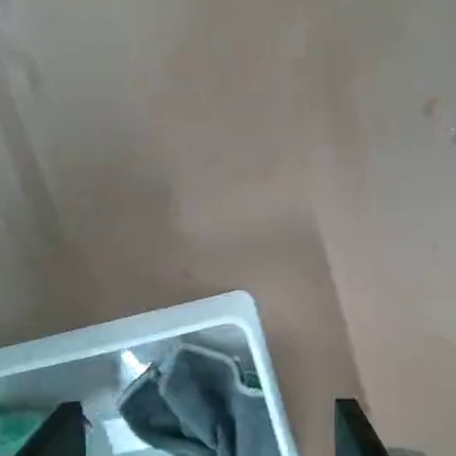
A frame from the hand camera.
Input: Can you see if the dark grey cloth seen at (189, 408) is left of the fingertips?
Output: yes
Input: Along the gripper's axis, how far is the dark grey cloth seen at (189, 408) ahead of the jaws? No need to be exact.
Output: 18 cm
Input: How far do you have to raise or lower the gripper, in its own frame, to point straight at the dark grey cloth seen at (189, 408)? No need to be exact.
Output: 10 cm down
